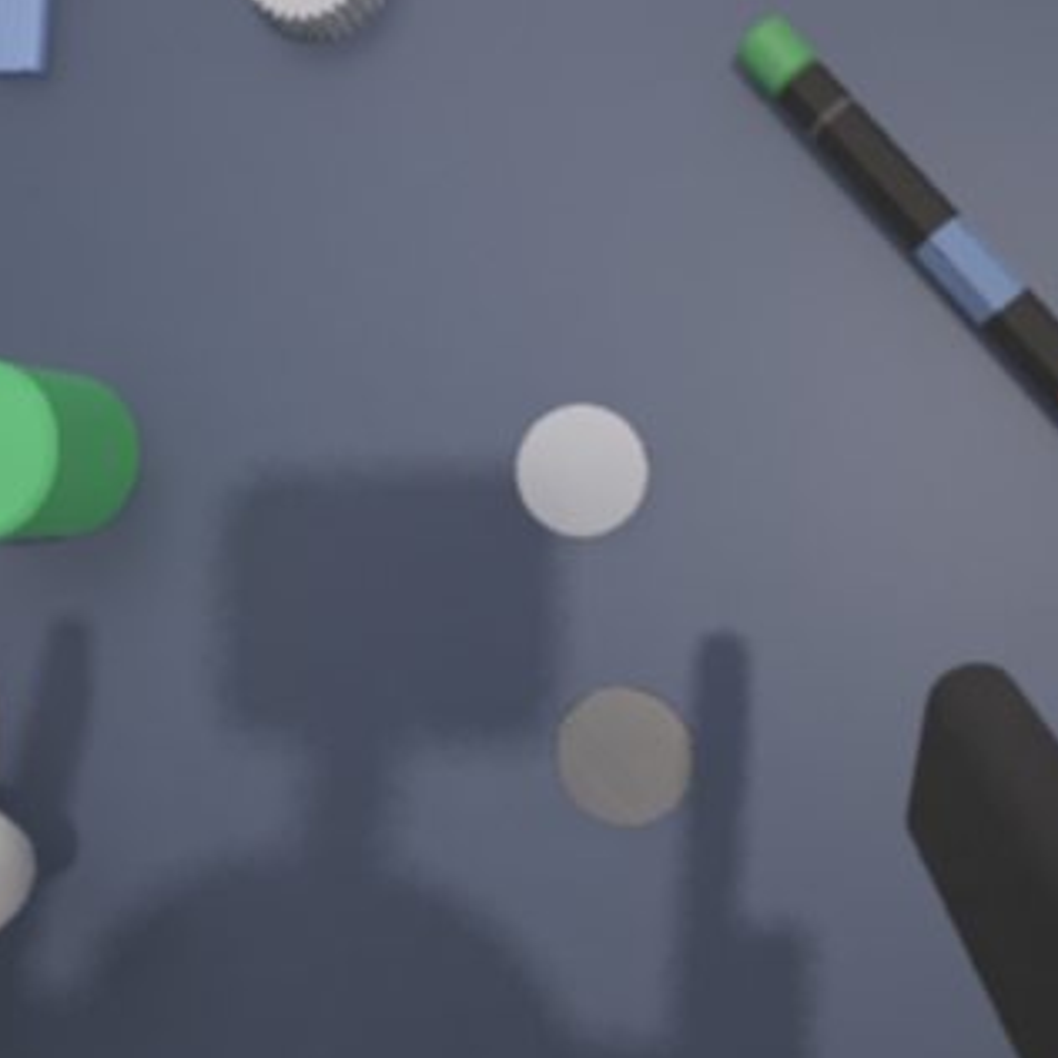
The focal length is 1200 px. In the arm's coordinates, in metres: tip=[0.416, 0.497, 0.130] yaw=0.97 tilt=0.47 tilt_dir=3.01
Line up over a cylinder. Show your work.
Cylinder: pixel (15, 453)
Where the gripper would land: (557, 627)
Gap right in the image ≈ -0.090 m
Gap up in the image ≈ 0.029 m
Image right, in the arm's axes = (cos(yaw), sin(yaw)) = (cos(0.97), sin(0.97)) = (0.565, 0.825)
Image up, in the arm's axes = (-sin(yaw), cos(yaw)) = (-0.825, 0.565)
Move = gap right × image right + gap up × image up = -0.090 × (0.565, 0.825) + 0.029 × (-0.825, 0.565) = (-0.075, -0.058) m
New position = tip + move = (0.416, 0.497) + (-0.075, -0.058) = (0.341, 0.439) m
Length of the move = √((-0.075)² + (-0.058)²) = 0.095 m
Lined up already (within 0.02 m)? 0.095 ≥ 0.02, so no
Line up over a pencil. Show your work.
Pencil: pixel (962, 262)
Where the gripper would land: (557, 627)
Gap right in the image ≈ 0.068 m
Gap up in the image ≈ 0.062 m
Image right, in the arm's axes = (cos(yaw), sin(yaw)) = (cos(0.97), sin(0.97)) = (0.565, 0.825)
Image up, in the arm's axes = (-sin(yaw), cos(yaw)) = (-0.825, 0.565)
Move = gap right × image right + gap up × image up = 0.068 × (0.565, 0.825) + 0.062 × (-0.825, 0.565) = (-0.013, 0.091) m
New position = tip + move = (0.416, 0.497) + (-0.013, 0.091) = (0.403, 0.588) m
Length of the move = √((-0.013)² + 0.091²) = 0.092 m
Lined up already (within 0.02 m)? 0.092 ≥ 0.02, so no
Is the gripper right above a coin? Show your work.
Coin: pixel (624, 754)
Where the gripper would land: (557, 627)
Gap right in the image ≈ 0.012 m
Gap up in the image ≈ -0.022 m
Image right, in the arm's axes = (cos(yaw), sin(yaw)) = (cos(0.97), sin(0.97)) = (0.565, 0.825)
Image up, in the arm's axes = (-sin(yaw), cos(yaw)) = (-0.825, 0.565)
Move = gap right × image right + gap up × image up = 0.012 × (0.565, 0.825) + (-0.022) × (-0.825, 0.565) = (0.025, -0.003) m
New position = tip + move = (0.416, 0.497) + (0.025, -0.003) = (0.441, 0.494) m
Length of the move = √(0.025² + (-0.003)²) = 0.025 m
Lined up (within 0.02 m)? 0.025 ≥ 0.02, so no
